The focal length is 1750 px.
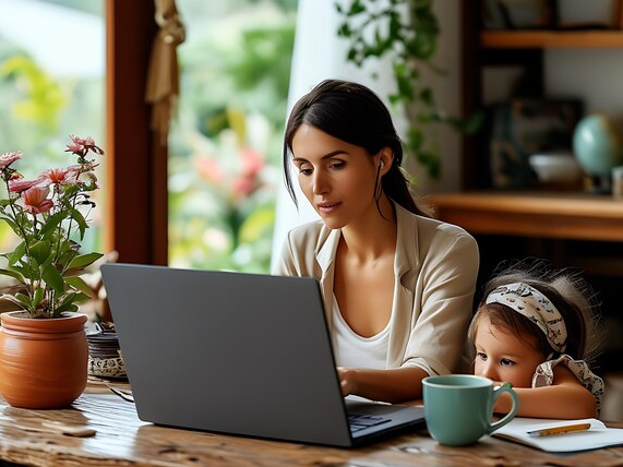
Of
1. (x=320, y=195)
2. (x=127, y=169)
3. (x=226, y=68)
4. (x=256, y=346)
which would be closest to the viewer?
(x=256, y=346)

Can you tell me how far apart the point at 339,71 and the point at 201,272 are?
3.00 metres

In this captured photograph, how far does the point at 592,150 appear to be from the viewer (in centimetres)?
559

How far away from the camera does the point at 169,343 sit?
2.50 meters

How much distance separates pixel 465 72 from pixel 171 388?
359 centimetres

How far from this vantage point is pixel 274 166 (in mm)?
6404

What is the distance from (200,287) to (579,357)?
758mm

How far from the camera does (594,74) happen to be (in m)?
5.90

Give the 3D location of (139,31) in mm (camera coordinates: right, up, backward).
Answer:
(-499, 586, -5064)

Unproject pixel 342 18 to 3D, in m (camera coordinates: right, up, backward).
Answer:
(0.09, 0.66, -5.34)

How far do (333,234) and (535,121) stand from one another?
278cm

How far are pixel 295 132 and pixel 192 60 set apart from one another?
302cm

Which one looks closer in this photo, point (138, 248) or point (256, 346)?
point (256, 346)

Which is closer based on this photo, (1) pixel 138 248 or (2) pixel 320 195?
(2) pixel 320 195

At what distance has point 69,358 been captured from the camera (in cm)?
273

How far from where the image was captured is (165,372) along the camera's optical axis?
253cm

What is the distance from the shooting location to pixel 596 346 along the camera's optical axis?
9.84 feet

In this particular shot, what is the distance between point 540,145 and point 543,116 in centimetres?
10

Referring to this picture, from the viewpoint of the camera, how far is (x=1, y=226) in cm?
469

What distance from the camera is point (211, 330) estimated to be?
2.43 m

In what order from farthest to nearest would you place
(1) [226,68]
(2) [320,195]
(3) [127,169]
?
(1) [226,68] → (3) [127,169] → (2) [320,195]

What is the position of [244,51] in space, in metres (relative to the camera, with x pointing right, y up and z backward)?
(-0.24, 0.66, -6.35)

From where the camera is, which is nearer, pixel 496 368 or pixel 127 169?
pixel 496 368
